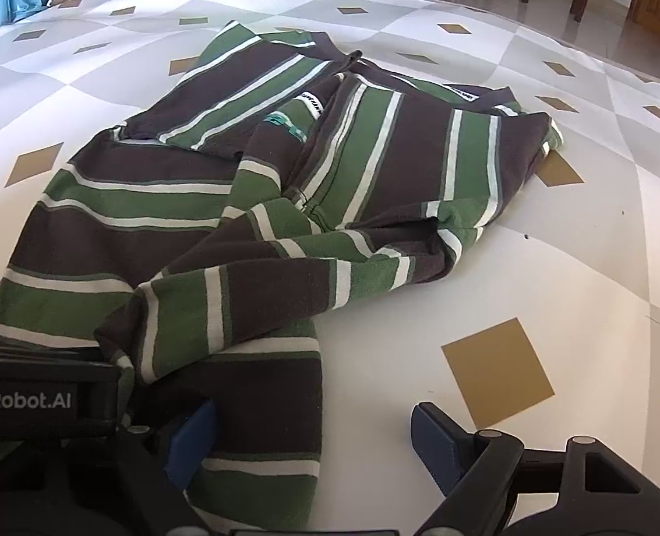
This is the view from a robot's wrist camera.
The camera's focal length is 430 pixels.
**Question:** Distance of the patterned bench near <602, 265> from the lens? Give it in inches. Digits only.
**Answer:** 9.0

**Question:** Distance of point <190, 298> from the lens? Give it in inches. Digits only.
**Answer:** 6.1

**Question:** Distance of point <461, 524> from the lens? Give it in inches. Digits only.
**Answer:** 2.3

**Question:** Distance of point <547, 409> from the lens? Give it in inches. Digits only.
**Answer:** 6.5

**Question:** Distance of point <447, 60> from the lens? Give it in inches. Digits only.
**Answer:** 19.2

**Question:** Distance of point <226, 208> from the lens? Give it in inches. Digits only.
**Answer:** 8.5

